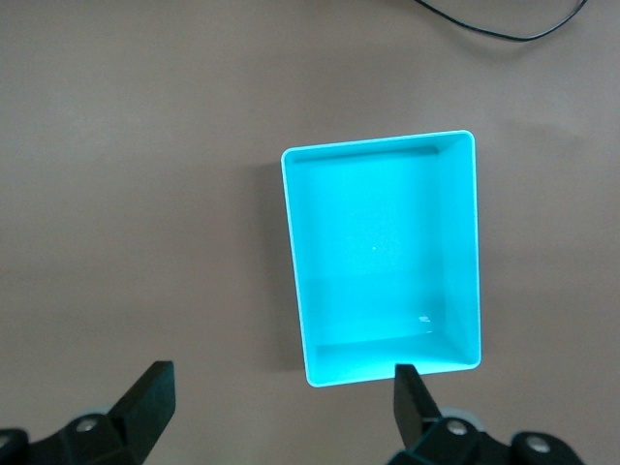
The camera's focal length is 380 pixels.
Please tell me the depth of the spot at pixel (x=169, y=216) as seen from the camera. Roughly 22.3 in.
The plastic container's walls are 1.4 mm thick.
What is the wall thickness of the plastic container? 1.4 mm
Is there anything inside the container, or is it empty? It looks empty.
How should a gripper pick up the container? Pinch one of its side walls at the rim and lift slowly, keeping it level.
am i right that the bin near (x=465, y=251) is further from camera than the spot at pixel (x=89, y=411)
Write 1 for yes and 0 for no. 0
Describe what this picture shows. A bright blue rectangular plastic container sits on a plain grayish-brown surface, with two black gripper fingers at the bottom edge and a dark cable at the top.
